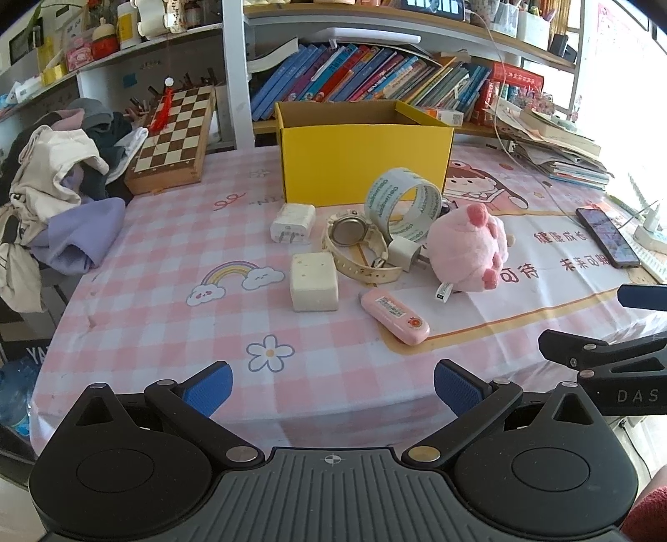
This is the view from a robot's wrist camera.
Q1. Give the pixel coordinates of a cream block-shaped charger. It may not be in the frame, in which case answer none.
A1. x=314, y=282

Q2. How far apart, point to point, are the cream wristwatch @ x=354, y=242 and point x=126, y=493, in metres? Just the number. It may not be in the frame, in which case answer none.
A2. 0.333

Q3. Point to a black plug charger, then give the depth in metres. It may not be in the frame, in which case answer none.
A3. none

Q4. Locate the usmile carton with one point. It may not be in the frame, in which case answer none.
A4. none

Q5. Locate the pink flat stick-shaped gadget with one point. It may not be in the frame, in which case answer none.
A5. x=394, y=317

Q6. Under 0.6 meters from the camera, the white plug adapter @ x=292, y=223? It may not be in the frame, in which case answer none.
A6. Yep.

